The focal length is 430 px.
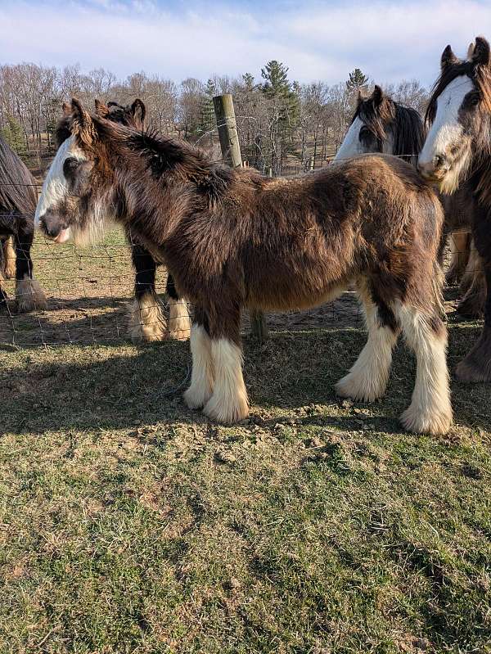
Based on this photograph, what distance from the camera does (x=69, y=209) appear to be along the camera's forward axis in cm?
331

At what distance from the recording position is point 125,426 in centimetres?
368

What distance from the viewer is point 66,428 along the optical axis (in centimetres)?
365

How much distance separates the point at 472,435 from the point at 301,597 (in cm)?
198

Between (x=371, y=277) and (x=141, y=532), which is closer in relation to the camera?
(x=141, y=532)

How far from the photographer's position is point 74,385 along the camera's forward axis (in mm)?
4340

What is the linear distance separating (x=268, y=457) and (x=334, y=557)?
37.7 inches

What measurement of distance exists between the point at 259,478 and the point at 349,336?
8.20 feet

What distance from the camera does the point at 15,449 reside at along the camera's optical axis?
3.39m

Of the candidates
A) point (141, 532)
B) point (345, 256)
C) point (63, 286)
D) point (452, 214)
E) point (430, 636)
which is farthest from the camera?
point (63, 286)

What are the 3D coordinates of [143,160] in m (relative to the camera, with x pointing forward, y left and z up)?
(3.38, 0.80, 1.30)

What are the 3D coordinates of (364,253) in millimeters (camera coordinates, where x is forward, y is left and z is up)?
(3283, -904, 559)

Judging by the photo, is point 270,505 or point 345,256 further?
point 345,256

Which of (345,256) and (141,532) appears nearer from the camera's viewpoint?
(141,532)

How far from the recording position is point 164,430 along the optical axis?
3.59 m

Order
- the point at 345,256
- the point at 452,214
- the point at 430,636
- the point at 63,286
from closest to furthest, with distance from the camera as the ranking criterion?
the point at 430,636, the point at 345,256, the point at 452,214, the point at 63,286

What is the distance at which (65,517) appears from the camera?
2.72 metres

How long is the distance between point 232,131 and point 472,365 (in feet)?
10.9

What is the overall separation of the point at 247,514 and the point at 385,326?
198 cm

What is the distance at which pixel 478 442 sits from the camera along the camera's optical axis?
3.30 meters

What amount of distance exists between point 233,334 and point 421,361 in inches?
58.5

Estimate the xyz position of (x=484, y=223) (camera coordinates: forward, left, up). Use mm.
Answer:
(3824, -2117, 919)

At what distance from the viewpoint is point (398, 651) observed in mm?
1921
